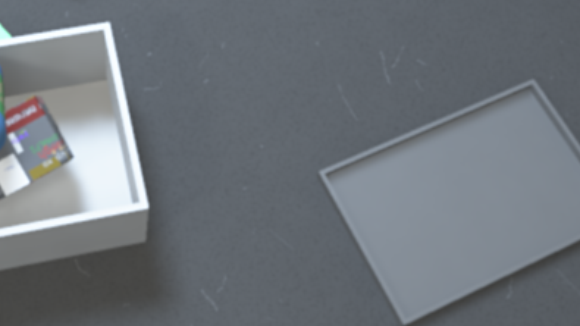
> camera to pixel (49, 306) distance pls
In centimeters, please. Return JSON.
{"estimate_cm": 79.1}
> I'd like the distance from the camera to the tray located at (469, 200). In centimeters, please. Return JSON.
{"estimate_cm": 91.7}
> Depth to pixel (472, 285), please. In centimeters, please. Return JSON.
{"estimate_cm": 88.3}
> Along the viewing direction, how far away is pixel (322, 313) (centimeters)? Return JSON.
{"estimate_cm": 84.4}
